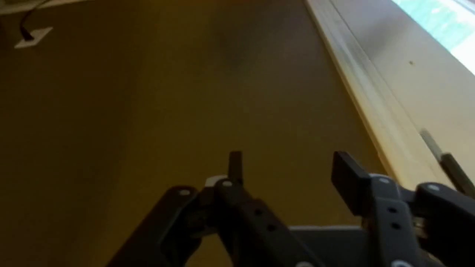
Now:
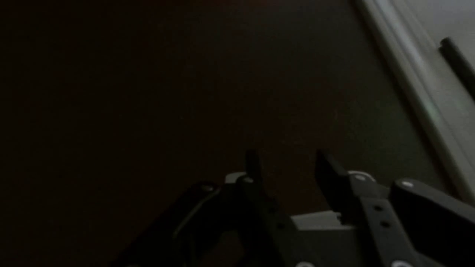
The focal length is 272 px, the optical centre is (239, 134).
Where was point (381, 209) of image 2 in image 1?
on the gripper
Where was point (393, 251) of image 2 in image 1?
on the gripper
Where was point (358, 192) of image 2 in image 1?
on the gripper
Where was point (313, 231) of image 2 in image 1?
on the gripper
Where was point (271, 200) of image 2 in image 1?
on the gripper
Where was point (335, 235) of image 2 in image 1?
on the gripper
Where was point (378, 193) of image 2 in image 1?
on the gripper
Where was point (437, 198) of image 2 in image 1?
on the gripper
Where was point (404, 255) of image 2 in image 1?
on the gripper
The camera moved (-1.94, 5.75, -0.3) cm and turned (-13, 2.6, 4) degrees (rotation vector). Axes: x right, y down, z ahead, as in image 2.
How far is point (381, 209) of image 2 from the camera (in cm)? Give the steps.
Same point in image 1: it moves with the camera, so can't triangulate
Depth by eye ≈ 9.6 cm
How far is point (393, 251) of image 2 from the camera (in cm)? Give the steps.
Same point in image 1: it moves with the camera, so can't triangulate
Depth by eye ≈ 7.4 cm
